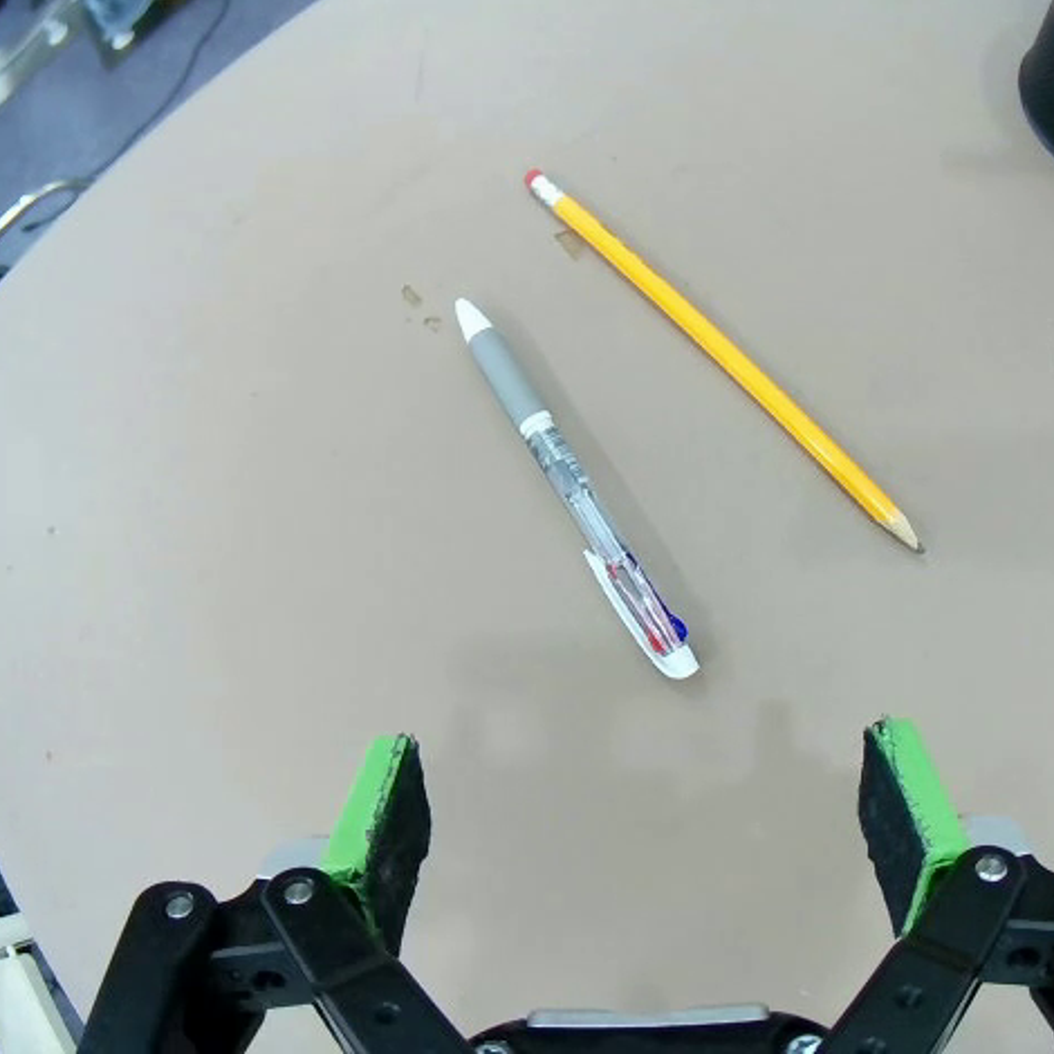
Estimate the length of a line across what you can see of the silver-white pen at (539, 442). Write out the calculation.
True size ≈ 14.1 cm
Edge pixels: (455, 309), (687, 677)
Apparent size = √((687 - 455)² + (677 - 309)²) = 435 px
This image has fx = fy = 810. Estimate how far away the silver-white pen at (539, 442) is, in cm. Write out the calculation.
Distance = focal length · true size / apparent size = 810 · 14.1 / 435 = 26.3 cm
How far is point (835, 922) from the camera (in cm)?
22.5
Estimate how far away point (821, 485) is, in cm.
24.1
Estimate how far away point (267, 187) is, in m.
0.286
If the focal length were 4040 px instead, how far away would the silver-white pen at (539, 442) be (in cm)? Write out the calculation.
Distance = focal length · true size / apparent size = 4040 · 14.1 / 435 = 131.0 cm
